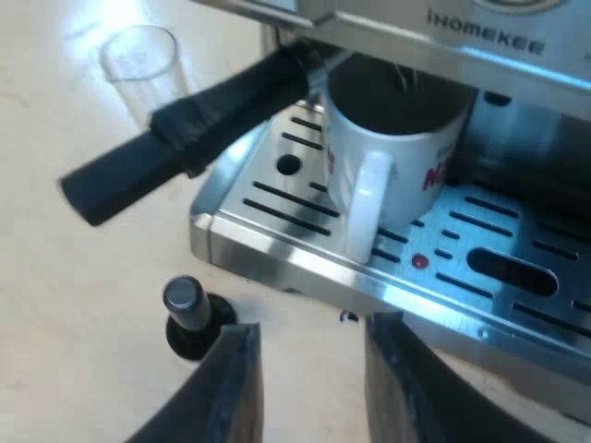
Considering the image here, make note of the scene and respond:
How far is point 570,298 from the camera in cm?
35.0

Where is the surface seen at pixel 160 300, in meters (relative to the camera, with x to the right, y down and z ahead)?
(-0.106, 0.051, 0.418)

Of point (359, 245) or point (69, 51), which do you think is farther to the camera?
point (69, 51)

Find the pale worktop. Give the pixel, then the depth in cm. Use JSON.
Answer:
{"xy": [74, 305], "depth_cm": 41.8}

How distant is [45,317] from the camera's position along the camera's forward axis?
414 mm

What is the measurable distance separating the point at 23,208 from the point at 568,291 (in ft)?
1.339

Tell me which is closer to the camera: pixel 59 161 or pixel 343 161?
pixel 343 161

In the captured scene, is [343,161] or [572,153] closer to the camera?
[343,161]

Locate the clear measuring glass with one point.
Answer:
(138,60)

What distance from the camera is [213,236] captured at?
0.387 meters

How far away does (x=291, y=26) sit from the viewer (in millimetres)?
223

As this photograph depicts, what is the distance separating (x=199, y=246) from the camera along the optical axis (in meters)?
0.403

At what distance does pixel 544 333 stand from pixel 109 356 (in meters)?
0.287

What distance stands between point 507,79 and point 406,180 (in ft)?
0.421

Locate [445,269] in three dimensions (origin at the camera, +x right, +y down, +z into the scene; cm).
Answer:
(9.1, 2.4, 36.2)

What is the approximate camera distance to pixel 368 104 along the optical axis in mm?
305

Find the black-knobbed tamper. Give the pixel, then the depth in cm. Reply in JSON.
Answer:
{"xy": [189, 318], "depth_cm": 35.3}

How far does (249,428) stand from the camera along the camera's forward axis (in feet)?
0.305

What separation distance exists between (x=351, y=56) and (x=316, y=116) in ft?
0.451

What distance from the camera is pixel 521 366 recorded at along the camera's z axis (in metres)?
0.345
